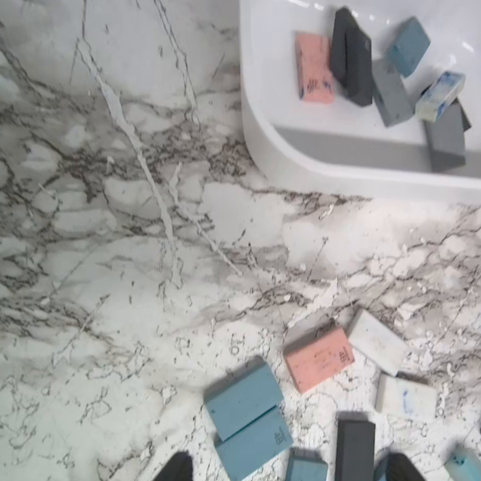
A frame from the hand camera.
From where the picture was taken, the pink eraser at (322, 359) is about 0.23 m away.
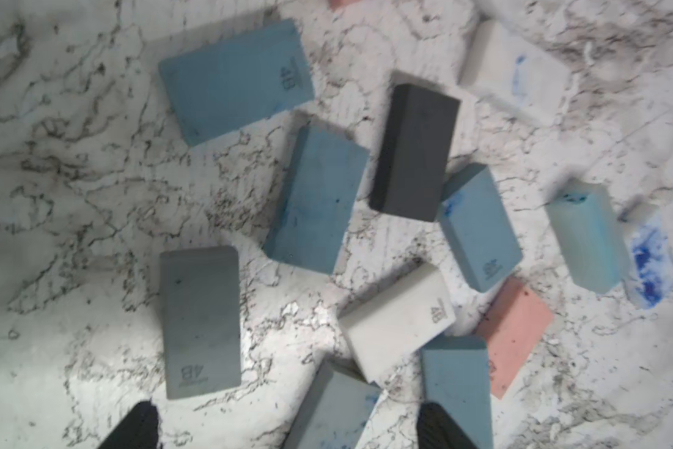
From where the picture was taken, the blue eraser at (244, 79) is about 0.12 m away.
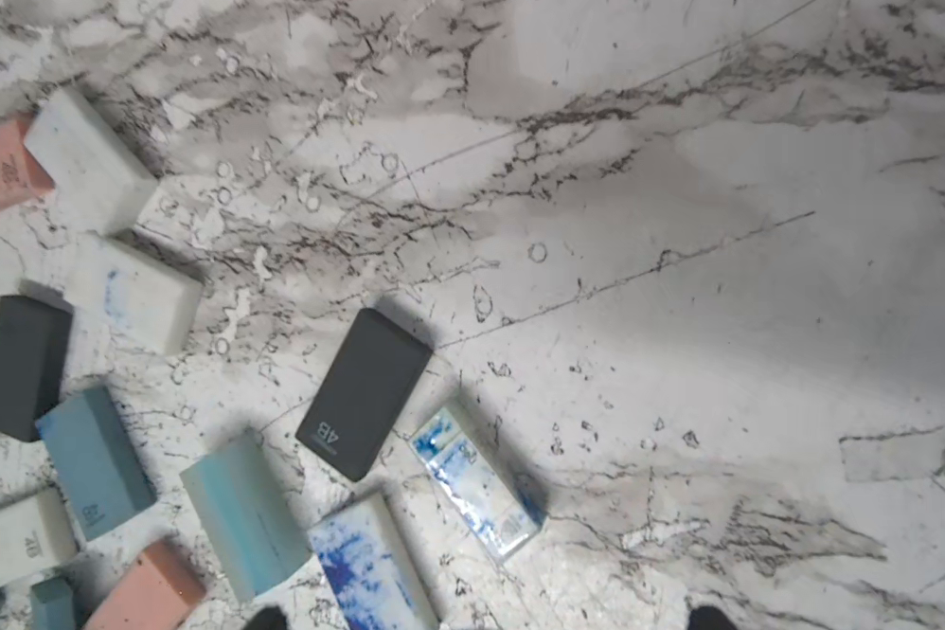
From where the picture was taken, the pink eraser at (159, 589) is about 0.21 m away.
